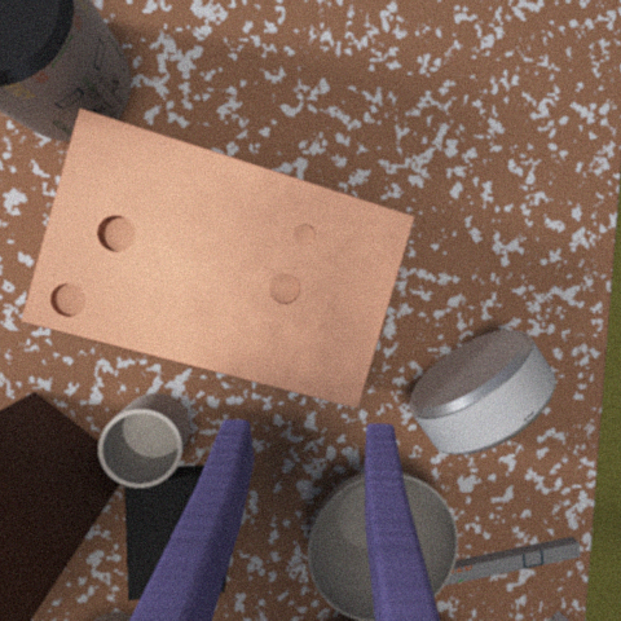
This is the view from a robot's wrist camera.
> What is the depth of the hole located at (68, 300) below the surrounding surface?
0.3 inches.
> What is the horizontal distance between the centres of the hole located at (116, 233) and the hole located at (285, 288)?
3.4 inches.
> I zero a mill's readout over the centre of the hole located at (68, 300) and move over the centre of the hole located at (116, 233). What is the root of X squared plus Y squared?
1.6 inches.
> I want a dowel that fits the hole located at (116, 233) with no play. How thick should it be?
0.7 inches.
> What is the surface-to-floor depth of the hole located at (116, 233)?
0.5 inches.
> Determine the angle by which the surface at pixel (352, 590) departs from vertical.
25°.
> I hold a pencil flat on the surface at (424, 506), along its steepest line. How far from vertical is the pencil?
32°.
